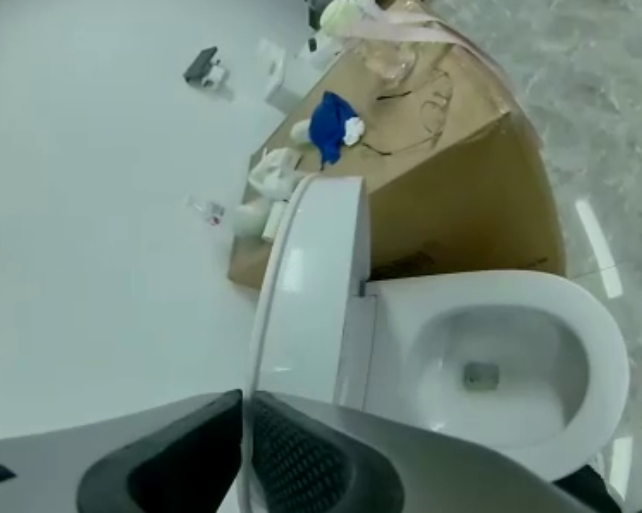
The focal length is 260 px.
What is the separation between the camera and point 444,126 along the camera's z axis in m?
0.349

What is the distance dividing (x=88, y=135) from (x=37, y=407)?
0.880m

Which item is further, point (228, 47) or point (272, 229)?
point (228, 47)

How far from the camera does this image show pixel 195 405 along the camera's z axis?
0.082m

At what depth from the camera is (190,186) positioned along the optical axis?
0.837m

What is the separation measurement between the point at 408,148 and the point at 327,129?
0.753 ft

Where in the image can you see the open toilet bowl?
(596, 348)

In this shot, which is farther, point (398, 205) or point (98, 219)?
point (98, 219)

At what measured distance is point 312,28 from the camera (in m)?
2.251

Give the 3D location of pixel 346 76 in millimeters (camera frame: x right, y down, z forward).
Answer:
(91, -483, 646)

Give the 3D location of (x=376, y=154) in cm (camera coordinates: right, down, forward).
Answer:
(10.1, -17.9, 45.6)

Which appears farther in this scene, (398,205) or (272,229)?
(272,229)

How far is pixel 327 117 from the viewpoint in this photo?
1.809 ft

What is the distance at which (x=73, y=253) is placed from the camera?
51.6 cm

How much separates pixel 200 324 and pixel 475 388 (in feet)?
2.426

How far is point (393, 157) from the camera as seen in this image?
0.418m

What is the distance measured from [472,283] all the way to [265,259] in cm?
45.7

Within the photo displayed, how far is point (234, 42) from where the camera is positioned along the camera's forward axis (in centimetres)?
131.6
